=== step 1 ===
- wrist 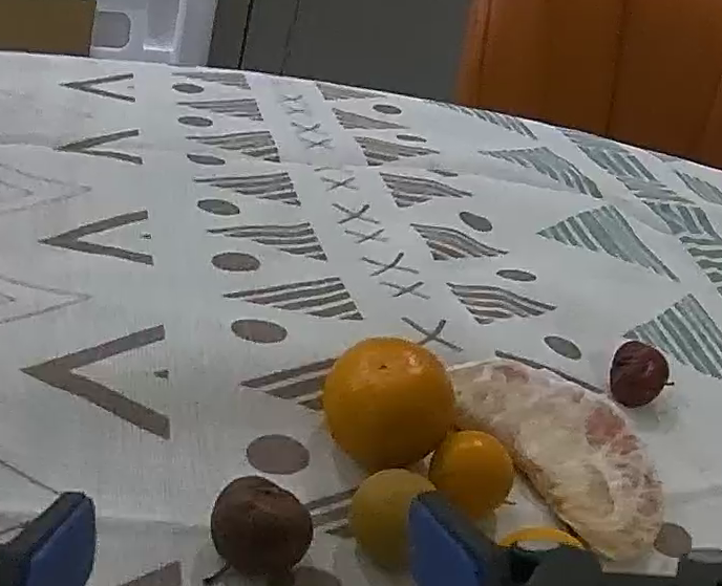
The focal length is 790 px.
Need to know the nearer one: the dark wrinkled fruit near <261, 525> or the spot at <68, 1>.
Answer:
dark wrinkled fruit near <261, 525>
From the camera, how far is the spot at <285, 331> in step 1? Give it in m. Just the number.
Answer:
0.265
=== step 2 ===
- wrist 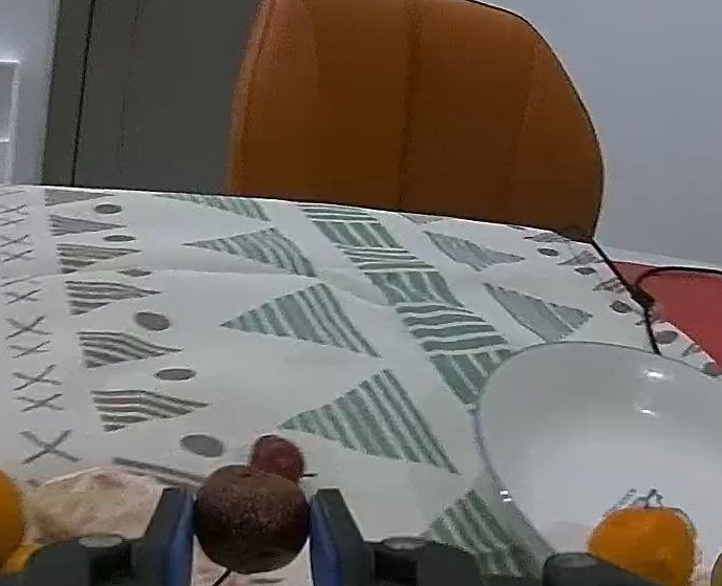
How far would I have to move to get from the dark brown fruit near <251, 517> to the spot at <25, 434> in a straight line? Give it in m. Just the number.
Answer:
0.185
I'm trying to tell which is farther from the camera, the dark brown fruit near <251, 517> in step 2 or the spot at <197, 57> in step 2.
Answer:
spot at <197, 57> in step 2
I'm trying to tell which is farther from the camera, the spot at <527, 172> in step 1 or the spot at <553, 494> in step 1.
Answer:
spot at <527, 172> in step 1
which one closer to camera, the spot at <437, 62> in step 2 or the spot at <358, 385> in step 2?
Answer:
spot at <358, 385> in step 2
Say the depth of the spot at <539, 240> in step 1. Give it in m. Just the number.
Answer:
0.387
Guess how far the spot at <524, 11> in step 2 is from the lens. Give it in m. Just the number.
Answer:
1.560
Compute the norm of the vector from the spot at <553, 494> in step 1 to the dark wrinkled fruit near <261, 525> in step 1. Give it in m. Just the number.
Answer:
0.100
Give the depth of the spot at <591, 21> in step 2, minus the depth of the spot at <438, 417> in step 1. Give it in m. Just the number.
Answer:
1.147
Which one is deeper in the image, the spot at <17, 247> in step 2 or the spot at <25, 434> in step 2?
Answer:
spot at <17, 247> in step 2
